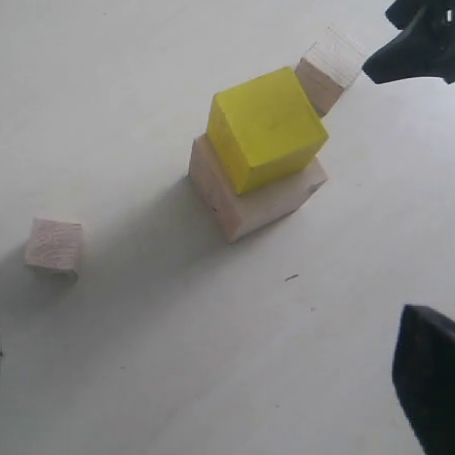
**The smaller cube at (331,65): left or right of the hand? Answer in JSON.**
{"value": "right"}

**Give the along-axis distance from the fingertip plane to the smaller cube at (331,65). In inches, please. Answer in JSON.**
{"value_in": 15.0}

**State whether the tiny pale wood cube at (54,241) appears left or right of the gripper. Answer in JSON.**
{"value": "left"}

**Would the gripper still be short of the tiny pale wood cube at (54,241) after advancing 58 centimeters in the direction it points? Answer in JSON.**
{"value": false}

